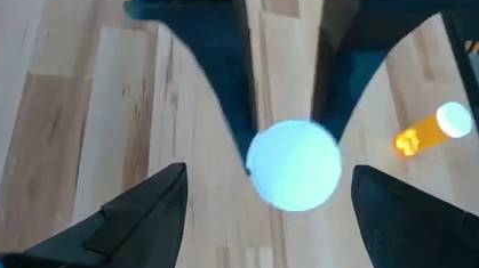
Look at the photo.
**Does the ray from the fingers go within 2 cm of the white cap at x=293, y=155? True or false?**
true

